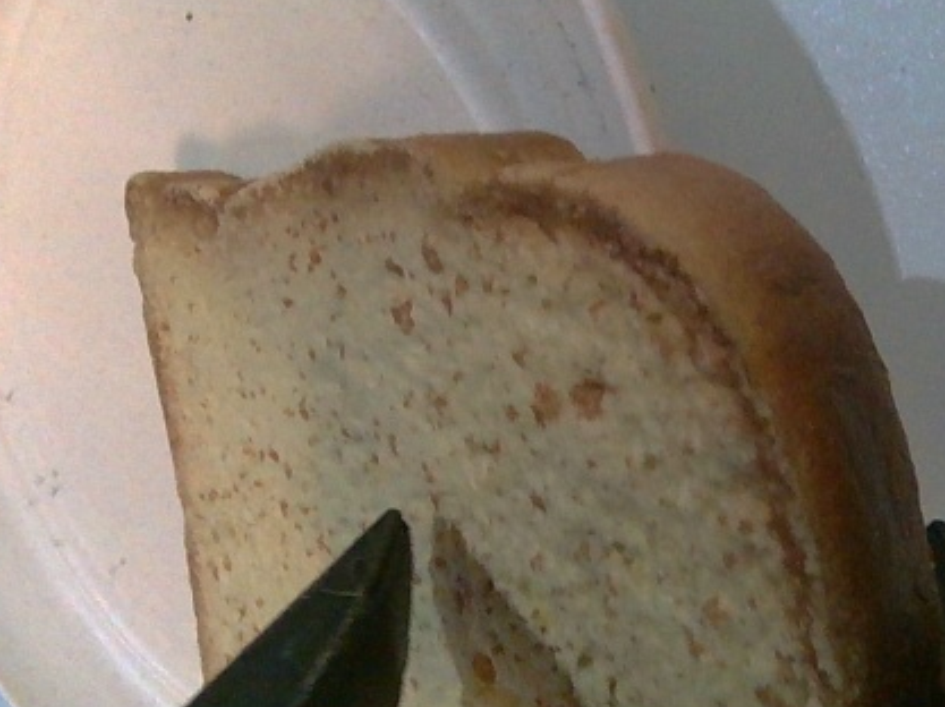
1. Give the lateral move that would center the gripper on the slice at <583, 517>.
0.008 m to the left
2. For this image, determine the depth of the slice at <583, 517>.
0.086 m
